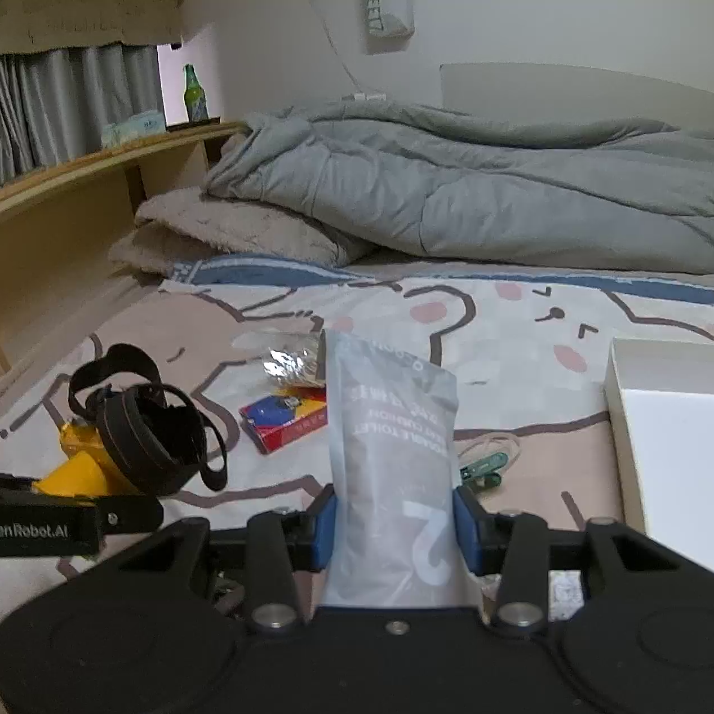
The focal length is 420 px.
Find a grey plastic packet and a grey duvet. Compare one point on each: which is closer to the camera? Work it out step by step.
Grey plastic packet: at (393, 403), depth ≈ 14.0 cm
Grey duvet: at (424, 181), depth ≈ 67.2 cm
Comparison: 14.0 < 67.2
Closer: grey plastic packet
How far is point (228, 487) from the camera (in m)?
0.301
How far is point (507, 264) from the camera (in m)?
0.664
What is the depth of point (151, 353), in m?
0.482
